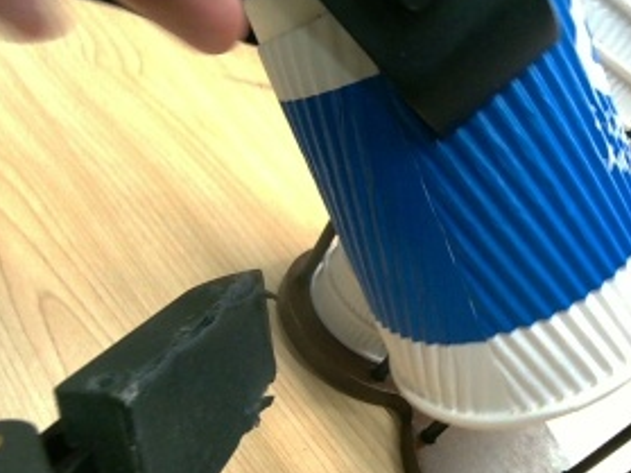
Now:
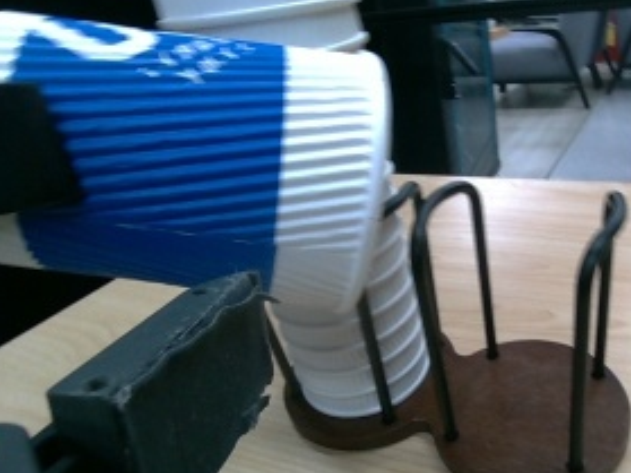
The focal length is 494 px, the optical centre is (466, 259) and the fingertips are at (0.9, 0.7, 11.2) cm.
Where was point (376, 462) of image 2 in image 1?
[339, 406]
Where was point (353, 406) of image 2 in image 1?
[350, 336]
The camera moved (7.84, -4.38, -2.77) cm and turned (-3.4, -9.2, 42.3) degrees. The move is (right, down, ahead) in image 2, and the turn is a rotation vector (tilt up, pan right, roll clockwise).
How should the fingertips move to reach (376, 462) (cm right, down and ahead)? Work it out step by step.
In image 1: (339, 406)
Lens distortion: small
Corrected for the turn = (339, 406) rotated by (3.4, 9.2, -42.3) degrees = (532, 394)
Disparity in x = 532 - 376 = 156 px
Pixels from centre = 532 - 466 = 66 px
Depth = (focal length × move right - pixels from centre × move ahead) / disparity = (494 × 7.84 - 66 × (-2.77)) / 156 = (3872.96 - (-182.82)) / 156 = 4055.78 / 156 = 26.0 cm
Right of the camera = (x - centre x) × depth / focal length = (376 - 466) × 26.0 / 494 = -4.7 cm
Down from the camera = (y - centre y) × depth / focal length = (462 - 259) × 26.0 / 494 = 10.7 cm
From the fingertips = (right, down, depth) - fingertips = (-4.7, 10.7, 26.0) - (0.9, 0.7, 11.2) = (-5.6, 10.0, 14.8) cm
Between the fingers? no
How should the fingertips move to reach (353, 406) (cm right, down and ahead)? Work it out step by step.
In image 1: (350, 336)
Lens distortion: small
Corrected for the turn = (350, 336) rotated by (3.4, 9.2, -42.3) degrees = (494, 337)
Disparity in x = 494 - 353 = 141 px
Pixels from centre = 494 - 466 = 28 px
Depth = (focal length × move right - pixels from centre × move ahead) / disparity = (494 × 7.84 - 28 × (-2.77)) / 141 = (3872.96 - (-77.56)) / 141 = 3950.52 / 141 = 28.0 cm
Right of the camera = (x - centre x) × depth / focal length = (353 - 466) × 28.0 / 494 = -6.4 cm
Down from the camera = (y - centre y) × depth / focal length = (406 - 259) × 28.0 / 494 = 8.3 cm
From the fingertips = (right, down, depth) - fingertips = (-6.4, 8.3, 28.0) - (0.9, 0.7, 11.2) = (-7.3, 7.6, 16.8) cm
Between the fingers? no
